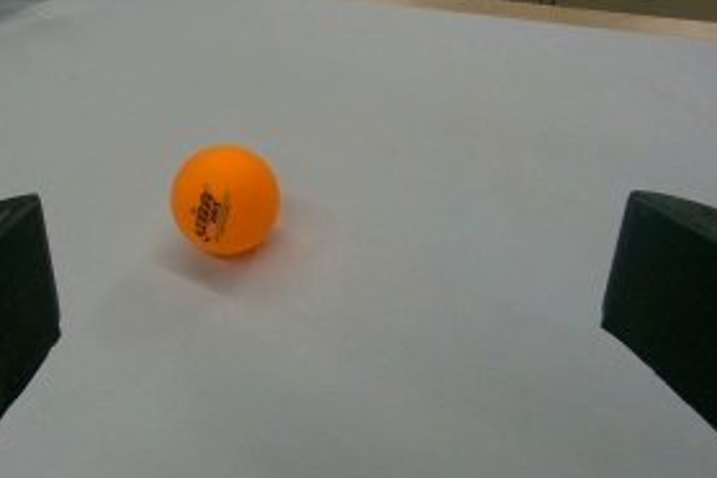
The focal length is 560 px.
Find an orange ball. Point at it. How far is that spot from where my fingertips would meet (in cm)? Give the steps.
Where the fingertips would meet: at (333, 255), depth ≈ 11.2 cm
Orange ball: at (224, 201), depth ≈ 18.8 cm
Forward = object depth - fingertip depth = 18.8 - 11.2 = 7.6 cm
Right of the fingertips ≈ -3.0 cm
Down from the fingertips ≈ -1.4 cm
Straight-line distance = sqrt(forward^2 + right^2 + down^2) = sqrt(7.6^2 + (-3.0)^2 + (-1.4)^2) = 8.3 cm
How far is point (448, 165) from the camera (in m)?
0.251
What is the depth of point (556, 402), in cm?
15.4
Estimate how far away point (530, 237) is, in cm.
20.8
